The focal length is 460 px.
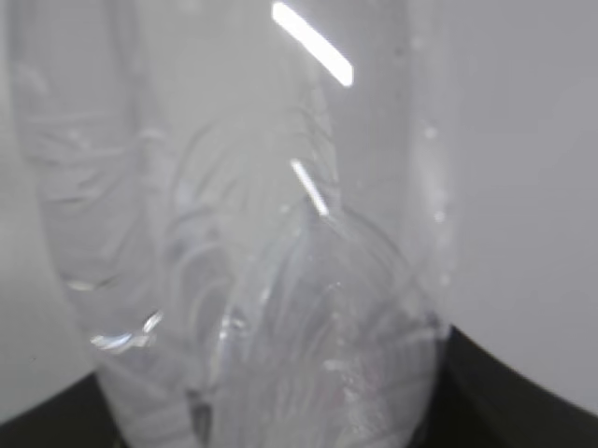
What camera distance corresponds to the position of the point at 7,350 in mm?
188

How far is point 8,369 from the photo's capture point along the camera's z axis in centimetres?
18.9

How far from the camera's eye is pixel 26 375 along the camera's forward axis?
0.645ft

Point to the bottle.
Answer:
(263, 279)
